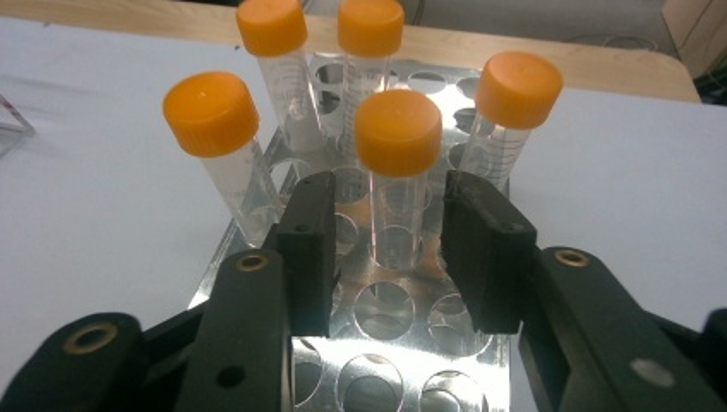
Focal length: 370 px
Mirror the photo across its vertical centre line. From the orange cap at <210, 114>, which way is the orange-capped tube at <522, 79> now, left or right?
left
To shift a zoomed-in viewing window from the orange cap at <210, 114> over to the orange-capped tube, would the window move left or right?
right
